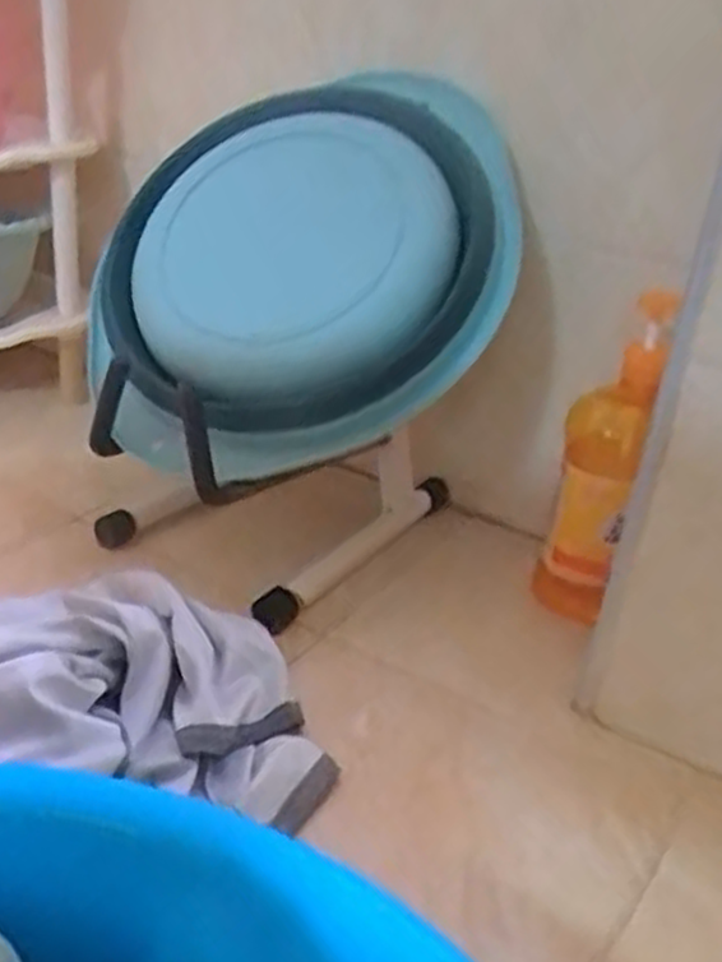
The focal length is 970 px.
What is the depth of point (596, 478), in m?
0.775
